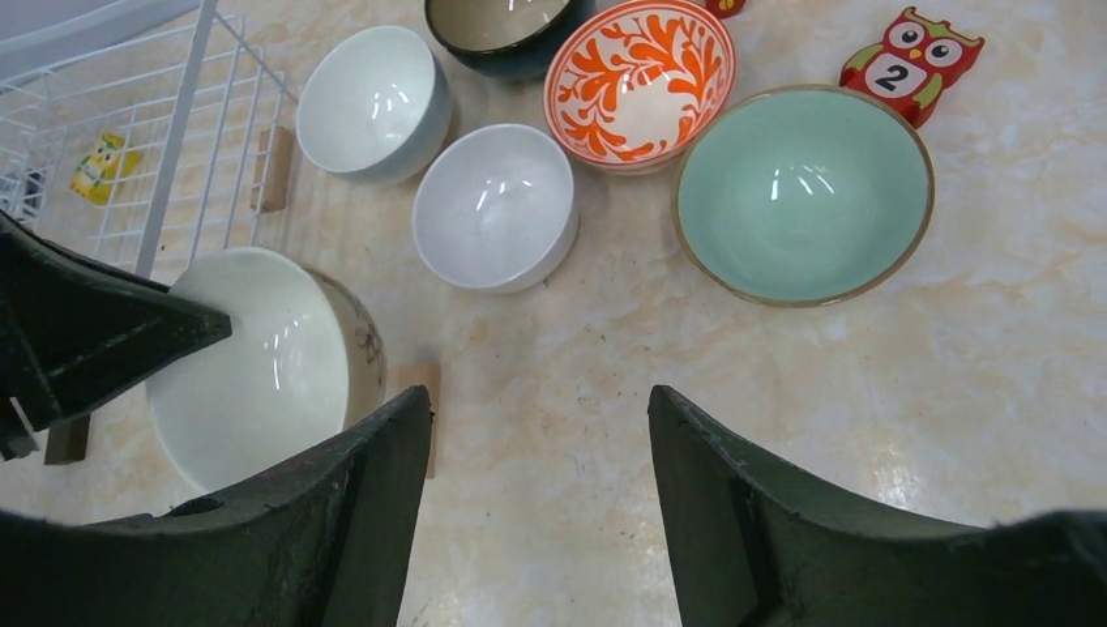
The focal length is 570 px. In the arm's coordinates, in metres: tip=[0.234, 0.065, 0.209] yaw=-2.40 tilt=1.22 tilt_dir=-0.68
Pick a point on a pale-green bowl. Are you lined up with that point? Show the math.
Pale-green bowl: pixel (804, 190)
Where the gripper would land if it went straight down: (666, 455)
Error right in the image ~ 0.090 m
Error up in the image ~ 0.140 m
Image right, in the arm's axes = (cos(yaw), sin(yaw)) = (cos(-2.40), sin(-2.40)) = (-0.737, -0.675)
Image up, in the arm's axes = (-sin(yaw), cos(yaw)) = (0.675, -0.737)
Move = error right * image right + error up * image up = 0.090 * (-0.737, -0.675) + 0.140 * (0.675, -0.737) = (0.028, -0.164) m
Goal = tip + move = (0.234, 0.065) + (0.028, -0.164) = (0.262, -0.099) m
Length of the move = sqrt(0.028**2 + (-0.164)**2) = 0.166 m
Lined up (within 0.02 m)? 0.166 >= 0.02, so no
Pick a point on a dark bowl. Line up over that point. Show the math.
Dark bowl: pixel (486, 29)
Where the gripper would land if it went straight down: (666, 455)
Error right in the image ~ -0.108 m
Error up in the image ~ 0.307 m
Image right, in the arm's axes = (cos(yaw), sin(yaw)) = (cos(-2.40), sin(-2.40)) = (-0.737, -0.675)
Image up, in the arm's axes = (-sin(yaw), cos(yaw)) = (0.675, -0.737)
Move = error right * image right + error up * image up = -0.108 * (-0.737, -0.675) + 0.307 * (0.675, -0.737) = (0.287, -0.153) m
Goal = tip + move = (0.234, 0.065) + (0.287, -0.153) = (0.521, -0.088) m
Length of the move = sqrt(0.287**2 + (-0.153)**2) = 0.325 m
Already lined up (within 0.02 m)? 0.325 >= 0.02, so no
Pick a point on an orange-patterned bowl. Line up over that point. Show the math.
Orange-patterned bowl: pixel (640, 79)
Where the gripper would land if it went straight down: (666, 455)
Error right in the image ~ 0.002 m
Error up in the image ~ 0.240 m
Image right, in the arm's axes = (cos(yaw), sin(yaw)) = (cos(-2.40), sin(-2.40)) = (-0.737, -0.675)
Image up, in the arm's axes = (-sin(yaw), cos(yaw)) = (0.675, -0.737)
Move = error right * image right + error up * image up = 0.002 * (-0.737, -0.675) + 0.240 * (0.675, -0.737) = (0.161, -0.178) m
Goal = tip + move = (0.234, 0.065) + (0.161, -0.178) = (0.395, -0.113) m
Length of the move = sqrt(0.161**2 + (-0.178)**2) = 0.240 m
Already lined up (within 0.02 m)? 0.240 >= 0.02, so no
